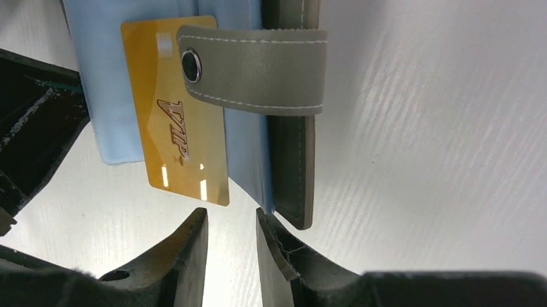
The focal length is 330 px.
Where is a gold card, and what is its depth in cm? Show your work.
Location: (181, 126)
Edges: (167, 18), (181, 193)
Span in pixels = sqrt((181 - 167)^2 + (193 - 18)^2) = 176 px
Physical span ≈ 7.7 cm
Depth = focal length * physical span / span in pixels = 330 * 7.7 / 176 = 14.4 cm
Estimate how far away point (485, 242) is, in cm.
15.8
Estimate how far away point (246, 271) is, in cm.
20.8
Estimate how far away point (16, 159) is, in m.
0.131
